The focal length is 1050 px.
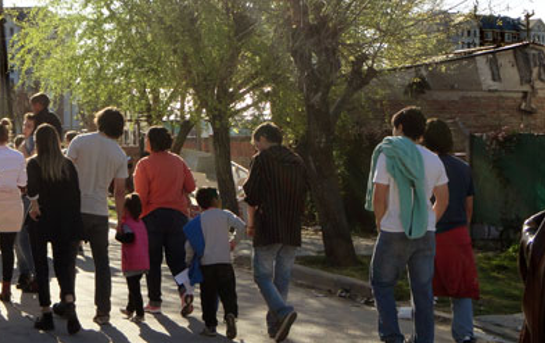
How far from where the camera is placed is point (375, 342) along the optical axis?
8.90m

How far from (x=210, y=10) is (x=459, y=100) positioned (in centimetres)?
981

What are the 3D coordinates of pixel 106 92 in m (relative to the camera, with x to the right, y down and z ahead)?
(-3.52, -1.67, 22.16)

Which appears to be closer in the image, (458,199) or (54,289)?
(458,199)

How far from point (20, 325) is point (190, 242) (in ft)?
5.92

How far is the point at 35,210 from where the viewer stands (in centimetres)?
914

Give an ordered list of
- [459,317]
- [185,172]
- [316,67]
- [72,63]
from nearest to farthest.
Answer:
1. [459,317]
2. [185,172]
3. [316,67]
4. [72,63]

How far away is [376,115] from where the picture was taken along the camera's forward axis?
79.5 ft

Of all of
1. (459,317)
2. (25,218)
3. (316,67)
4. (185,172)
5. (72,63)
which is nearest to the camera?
(459,317)

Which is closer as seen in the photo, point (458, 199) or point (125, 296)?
point (458, 199)

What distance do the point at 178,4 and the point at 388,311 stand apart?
1311cm

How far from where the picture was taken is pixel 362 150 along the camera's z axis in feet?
70.5

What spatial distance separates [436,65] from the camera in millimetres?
24328

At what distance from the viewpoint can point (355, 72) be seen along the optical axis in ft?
48.5

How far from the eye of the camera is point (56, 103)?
99.4 ft

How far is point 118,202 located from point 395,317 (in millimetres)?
2970

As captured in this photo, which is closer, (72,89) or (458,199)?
(458,199)

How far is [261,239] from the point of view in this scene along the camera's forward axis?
347 inches

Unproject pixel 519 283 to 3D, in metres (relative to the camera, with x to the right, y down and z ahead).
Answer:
(3.05, 1.39, 13.04)

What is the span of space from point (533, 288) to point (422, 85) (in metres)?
22.9

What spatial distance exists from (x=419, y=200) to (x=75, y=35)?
16233 mm

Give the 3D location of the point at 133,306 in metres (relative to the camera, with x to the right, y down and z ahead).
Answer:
(-1.30, 1.26, 9.78)

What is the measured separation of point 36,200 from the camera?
9.18 meters
